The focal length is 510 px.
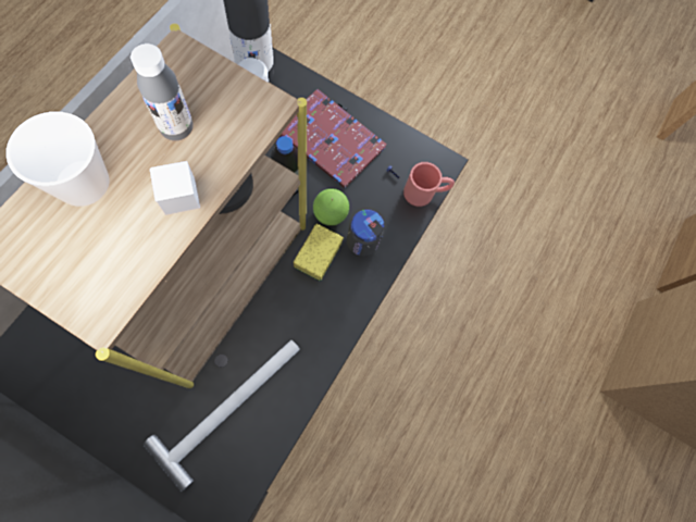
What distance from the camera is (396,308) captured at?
6.524 feet

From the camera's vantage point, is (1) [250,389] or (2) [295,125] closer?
(1) [250,389]

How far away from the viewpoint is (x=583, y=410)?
6.317ft

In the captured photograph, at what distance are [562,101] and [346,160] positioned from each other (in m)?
1.657

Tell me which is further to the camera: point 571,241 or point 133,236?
point 571,241

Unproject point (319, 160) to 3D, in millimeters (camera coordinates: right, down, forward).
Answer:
(-65, -226, 1140)

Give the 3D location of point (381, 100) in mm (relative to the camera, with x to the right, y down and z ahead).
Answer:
(149, -721, 2279)

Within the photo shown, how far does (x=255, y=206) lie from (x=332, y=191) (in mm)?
243

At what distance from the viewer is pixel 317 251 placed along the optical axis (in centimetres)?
105.1

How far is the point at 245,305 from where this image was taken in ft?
3.365

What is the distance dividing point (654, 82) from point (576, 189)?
29.75 inches

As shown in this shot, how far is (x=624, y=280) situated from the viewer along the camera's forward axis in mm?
2106

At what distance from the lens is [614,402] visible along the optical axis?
1.944m

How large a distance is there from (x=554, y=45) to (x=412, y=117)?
2.764ft

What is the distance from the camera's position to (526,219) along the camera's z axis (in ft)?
7.074

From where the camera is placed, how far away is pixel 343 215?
41.86 inches
